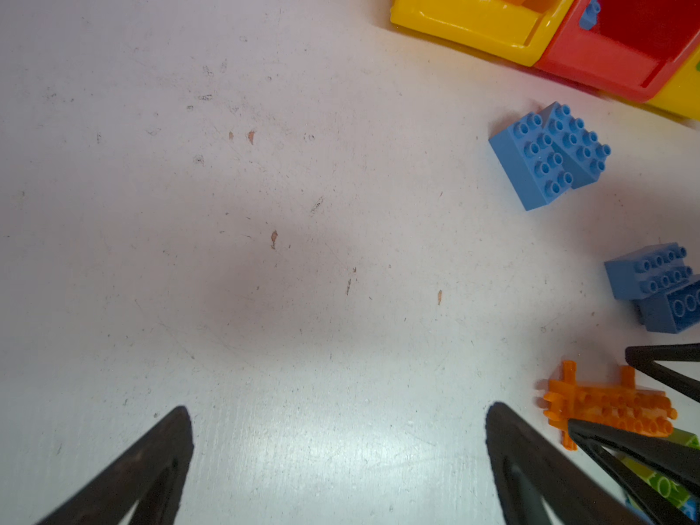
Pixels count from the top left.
Question: Which way, right or left, should the blue lego @ (578, 145) be pushed, as seen from the camera, to bring it to the middle of the picture?
Answer: left

Question: Is the gripper's left side, from the camera's view, the side facing the blue brick @ (648, 270)?
Answer: no

Question: When adding a border on one side to centre the blue brick @ (648, 270), which side gets the border, right or left?
Answer: right

